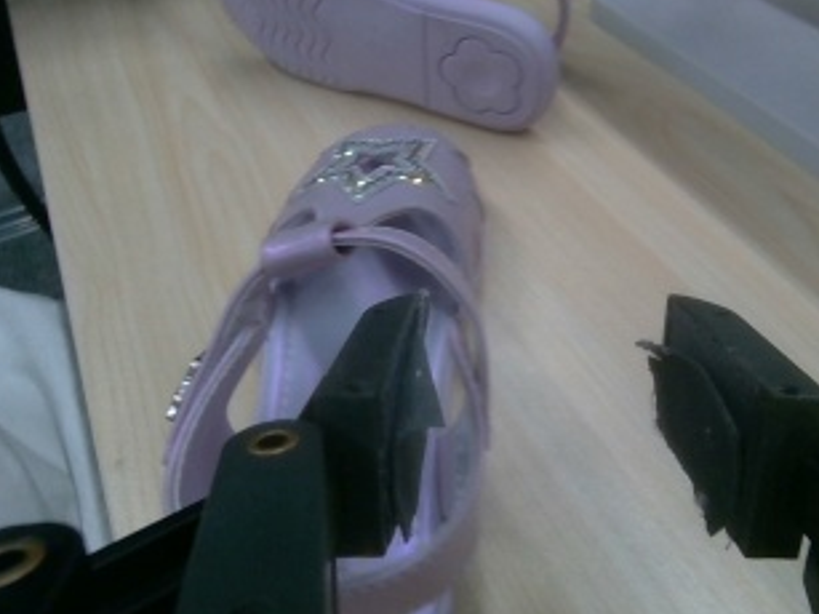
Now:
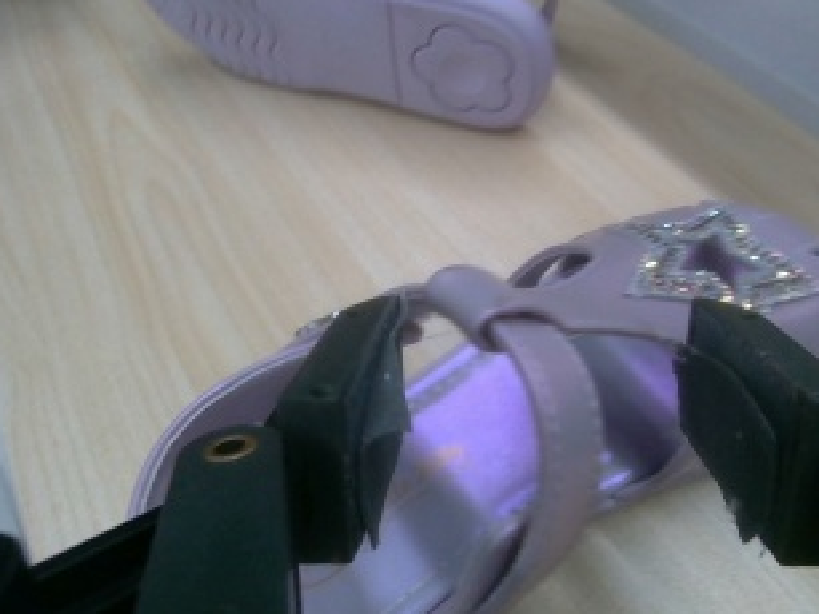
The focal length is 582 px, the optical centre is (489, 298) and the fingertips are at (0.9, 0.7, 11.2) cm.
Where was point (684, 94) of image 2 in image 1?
[674, 114]
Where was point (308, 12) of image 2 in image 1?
[357, 21]
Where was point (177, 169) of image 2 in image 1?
[235, 145]
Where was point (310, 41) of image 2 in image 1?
[357, 47]
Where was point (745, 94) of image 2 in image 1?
[728, 118]
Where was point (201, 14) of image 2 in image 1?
[268, 22]
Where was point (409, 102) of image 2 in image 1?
[435, 104]
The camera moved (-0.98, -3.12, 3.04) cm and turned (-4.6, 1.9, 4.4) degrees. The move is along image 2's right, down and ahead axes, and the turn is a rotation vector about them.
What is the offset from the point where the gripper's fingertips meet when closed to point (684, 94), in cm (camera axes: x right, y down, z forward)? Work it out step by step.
Same point in image 1: (674, 114)
Lens distortion: small
With the camera's turn undone = (674, 114) rotated by (4.6, -1.9, -4.4) degrees = (641, 50)
Parallax in y = 50 - 94 = -44 px
Pixels from centre = 50 - 298 = -248 px
Depth = (focal length * move down - pixels from centre * move ahead) / parallax = (582 * (-3.12) - (-248) * 3.04) / (-44) = (-1815.84 - (-753.92)) / (-44) = -1061.92 / (-44) = 24.1 cm
Right of the camera = (x - centre x) * depth / focal length = (684 - 489) * 24.1 / 582 = 8.1 cm
Down from the camera = (y - centre y) * depth / focal length = (94 - 298) * 24.1 / 582 = -8.4 cm
From the fingertips = (right, down, depth) - fingertips = (8.1, -8.4, 24.1) - (0.9, 0.7, 11.2) = (7.2, -9.1, 12.9) cm
Would the fingertips close on that exact spot? no
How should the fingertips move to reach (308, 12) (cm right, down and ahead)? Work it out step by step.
Same point in image 1: (357, 21)
Lens distortion: small
With the camera's turn undone = (357, 21) rotated by (4.6, -1.9, -4.4) degrees = (307, -29)
Parallax in y = -29 - 12 = -41 px
Pixels from centre = -29 - 298 = -327 px
Depth = (focal length * move down - pixels from centre * move ahead) / parallax = (582 * (-3.12) - (-327) * 3.04) / (-41) = (-1815.84 - (-994.08)) / (-41) = -821.76 / (-41) = 20.0 cm
Right of the camera = (x - centre x) * depth / focal length = (308 - 489) * 20.0 / 582 = -6.2 cm
Down from the camera = (y - centre y) * depth / focal length = (12 - 298) * 20.0 / 582 = -9.8 cm
From the fingertips = (right, down, depth) - fingertips = (-6.2, -9.8, 20.0) - (0.9, 0.7, 11.2) = (-7.1, -10.5, 8.8) cm
Would the fingertips close on that exact spot? no
